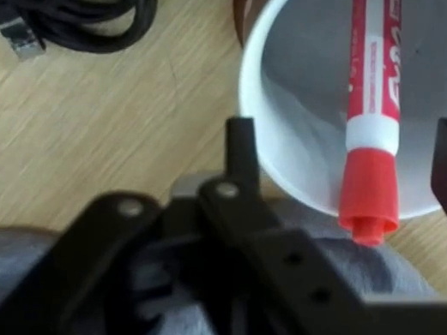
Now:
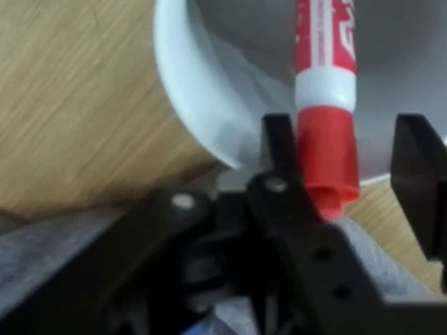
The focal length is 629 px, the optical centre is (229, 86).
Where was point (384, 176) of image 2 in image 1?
[431, 208]
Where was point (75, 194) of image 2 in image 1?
hidden
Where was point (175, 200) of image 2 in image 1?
on the gripper
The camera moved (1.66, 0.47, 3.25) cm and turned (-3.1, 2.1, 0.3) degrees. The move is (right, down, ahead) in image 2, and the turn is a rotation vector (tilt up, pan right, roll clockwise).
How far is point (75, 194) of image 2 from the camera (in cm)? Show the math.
In image 1: hidden, so can't triangulate
Estimated depth ≈ 28.1 cm
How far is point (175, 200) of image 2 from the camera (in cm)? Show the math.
In image 1: it moves with the camera, so can't triangulate
Estimated depth ≈ 11.9 cm
